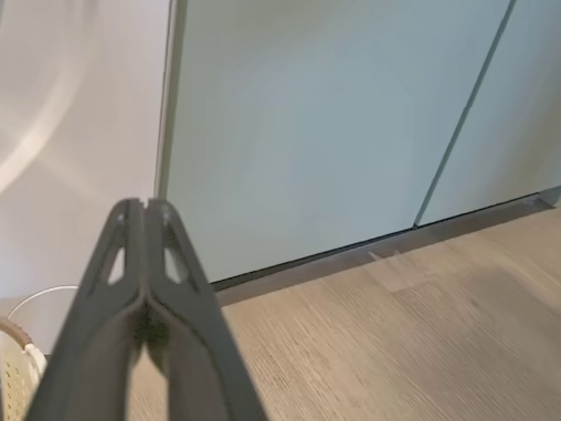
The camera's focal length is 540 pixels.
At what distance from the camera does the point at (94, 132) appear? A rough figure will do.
The point at (94, 132) is at a depth of 437 mm.
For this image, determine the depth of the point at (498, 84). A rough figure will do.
The camera depth at the point at (498, 84) is 737 mm.
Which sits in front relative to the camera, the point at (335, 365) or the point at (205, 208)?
Comparing the point at (335, 365) and the point at (205, 208), the smaller distance from the camera belongs to the point at (205, 208).
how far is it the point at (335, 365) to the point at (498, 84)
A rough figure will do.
As the crow flies, the point at (335, 365) to the point at (498, 84) is 406 mm.
